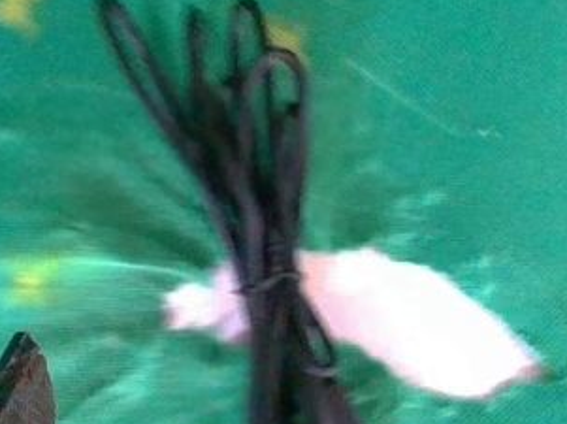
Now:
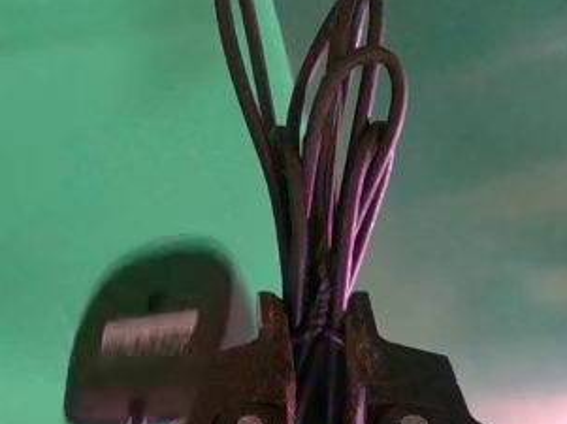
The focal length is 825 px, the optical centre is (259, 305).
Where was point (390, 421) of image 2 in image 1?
on the gripper
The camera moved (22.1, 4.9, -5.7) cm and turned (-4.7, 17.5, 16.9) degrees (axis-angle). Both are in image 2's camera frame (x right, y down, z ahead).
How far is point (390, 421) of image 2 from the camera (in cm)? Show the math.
In image 1: it moves with the camera, so can't triangulate
Estimated depth ≈ 11.4 cm
